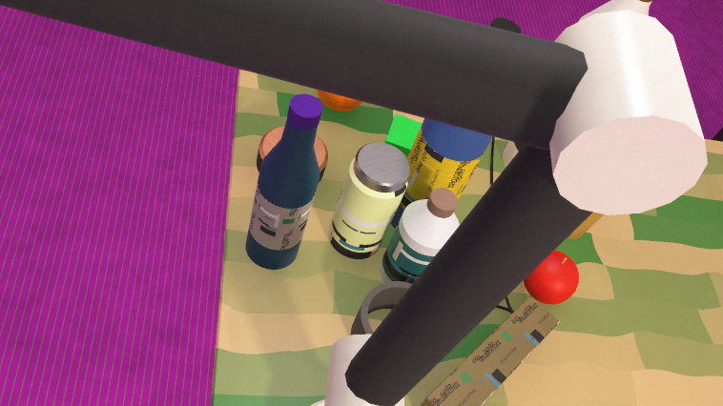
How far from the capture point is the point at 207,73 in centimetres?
217.0

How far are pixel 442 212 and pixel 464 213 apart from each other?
0.663 ft

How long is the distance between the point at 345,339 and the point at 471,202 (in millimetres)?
407

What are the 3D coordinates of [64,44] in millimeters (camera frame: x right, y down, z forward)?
(-850, -454, 2107)

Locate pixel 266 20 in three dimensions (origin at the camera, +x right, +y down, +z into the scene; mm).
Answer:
(-45, -87, 347)

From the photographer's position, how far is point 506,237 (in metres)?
0.382

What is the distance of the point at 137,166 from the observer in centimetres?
190.5

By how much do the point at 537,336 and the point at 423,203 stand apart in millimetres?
198

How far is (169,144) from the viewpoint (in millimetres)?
1973

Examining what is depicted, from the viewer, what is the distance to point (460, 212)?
93.3 cm

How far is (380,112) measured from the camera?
1.011 m

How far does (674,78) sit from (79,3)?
0.952 ft

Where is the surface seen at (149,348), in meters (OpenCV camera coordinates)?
(-0.469, 0.322, 1.610)

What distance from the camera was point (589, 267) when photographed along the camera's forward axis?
927 mm

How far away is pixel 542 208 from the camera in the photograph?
35.8 centimetres

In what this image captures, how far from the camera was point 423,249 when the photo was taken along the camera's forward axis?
76.1 centimetres

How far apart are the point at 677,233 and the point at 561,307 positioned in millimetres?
252

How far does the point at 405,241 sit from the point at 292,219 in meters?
0.124
